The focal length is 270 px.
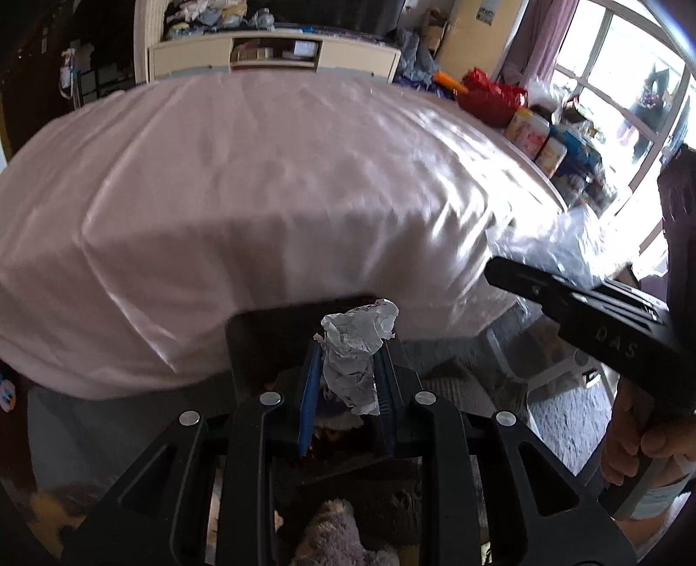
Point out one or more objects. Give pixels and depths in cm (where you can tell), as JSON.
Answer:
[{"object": "plush toy", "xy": [335, 536]}, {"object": "dark trash bin", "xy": [261, 335], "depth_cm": 27.3}, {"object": "crumpled white paper ball", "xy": [358, 354]}, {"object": "grey carpet", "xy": [566, 418]}, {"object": "pink-clothed table", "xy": [261, 196], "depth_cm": 17.6}, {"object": "red basket", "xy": [492, 100], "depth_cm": 46.4}]

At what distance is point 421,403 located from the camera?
71mm

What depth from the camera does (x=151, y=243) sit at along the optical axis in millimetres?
149

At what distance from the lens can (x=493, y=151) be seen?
0.382 m

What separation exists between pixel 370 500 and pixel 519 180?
19.41 inches

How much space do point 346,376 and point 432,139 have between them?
33.9 centimetres

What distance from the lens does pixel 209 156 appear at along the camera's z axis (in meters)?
0.196

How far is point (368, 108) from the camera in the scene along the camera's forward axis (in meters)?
0.355

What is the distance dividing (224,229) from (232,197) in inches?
0.95

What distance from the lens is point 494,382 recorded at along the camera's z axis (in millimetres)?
513

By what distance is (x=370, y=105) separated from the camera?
36.8 cm

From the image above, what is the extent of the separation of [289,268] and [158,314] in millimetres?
137

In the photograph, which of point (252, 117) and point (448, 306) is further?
point (448, 306)

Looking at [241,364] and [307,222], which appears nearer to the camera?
[307,222]

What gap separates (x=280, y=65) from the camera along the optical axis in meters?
1.173

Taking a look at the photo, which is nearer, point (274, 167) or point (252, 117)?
point (274, 167)

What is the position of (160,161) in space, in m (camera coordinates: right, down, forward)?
(-0.170, -0.107, 0.180)

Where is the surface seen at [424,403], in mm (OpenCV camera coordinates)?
(22, 36, 70)
